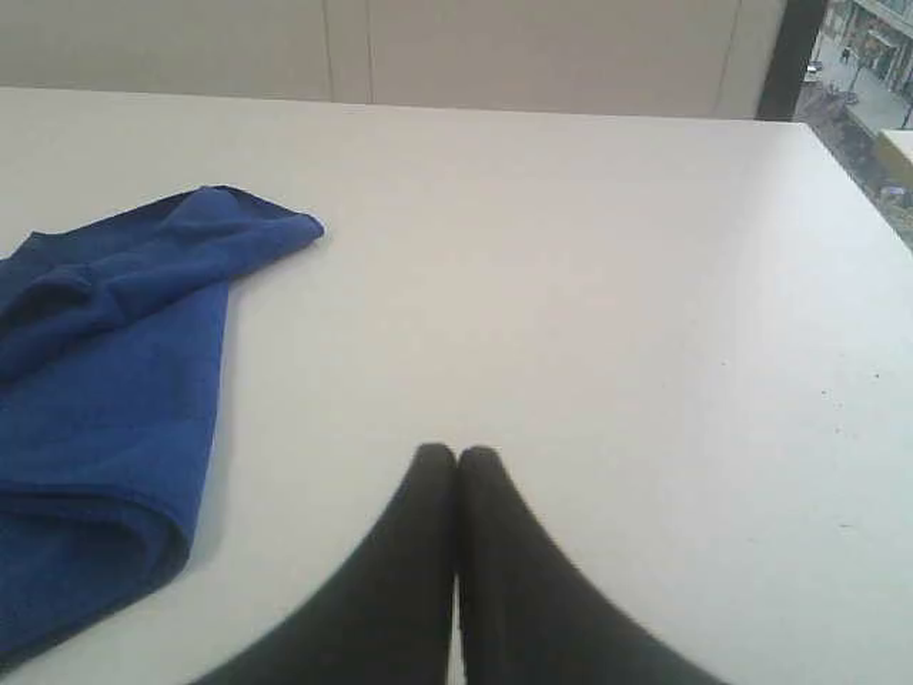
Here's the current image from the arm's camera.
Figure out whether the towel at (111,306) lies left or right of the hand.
Left
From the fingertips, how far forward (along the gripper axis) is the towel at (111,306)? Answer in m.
0.266 m
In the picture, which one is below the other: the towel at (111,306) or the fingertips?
The fingertips
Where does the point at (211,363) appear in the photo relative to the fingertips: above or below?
Above
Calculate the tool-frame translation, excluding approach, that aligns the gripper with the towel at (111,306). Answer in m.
Left by 0.184 m, down by 0.060 m
